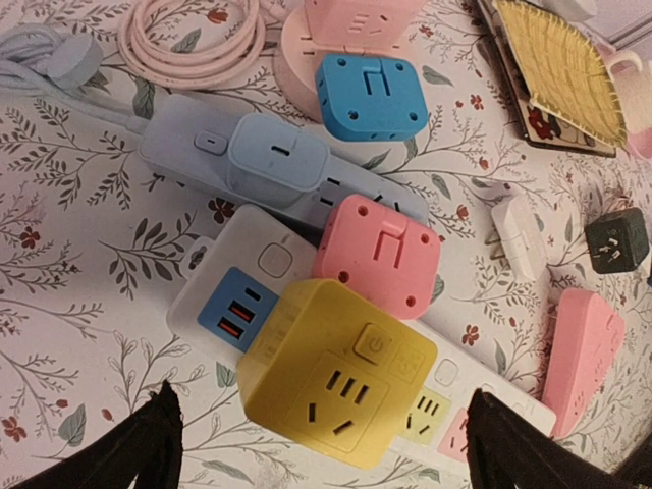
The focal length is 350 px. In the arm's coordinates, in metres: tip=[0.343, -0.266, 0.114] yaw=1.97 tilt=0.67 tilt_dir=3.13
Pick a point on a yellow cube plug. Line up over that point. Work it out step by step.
Yellow cube plug: at (333, 371)
Spot straight below the gripper: (307, 397)
Gap right in the picture ≈ 0.009 m
Gap up in the picture ≈ 0.009 m
Picture right, in the arm's axes = (cos(yaw), sin(yaw)) = (cos(1.97), sin(1.97)) = (-0.389, 0.921)
Picture up, in the arm's axes = (-sin(yaw), cos(yaw)) = (-0.921, -0.389)
Move = gap right · picture right + gap up · picture up = 0.009 · (-0.389, 0.921) + 0.009 · (-0.921, -0.389) = (-0.012, 0.005) m
Target = tip + move = (0.343, -0.266) + (-0.012, 0.005) = (0.331, -0.261) m
Distance to move = √((-0.012)² + 0.005²) = 0.013 m
Already lined up (within 0.02 m)? 0.013 < 0.02, so yes
